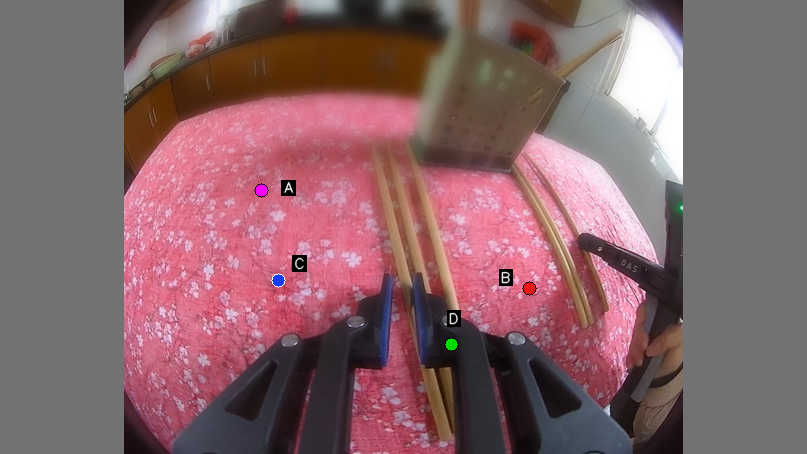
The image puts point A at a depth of 6 inches.
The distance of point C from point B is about 8 inches.
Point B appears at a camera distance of 6 inches.
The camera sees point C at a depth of 5 inches.
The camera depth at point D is 3 inches.
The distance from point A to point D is 7 inches.
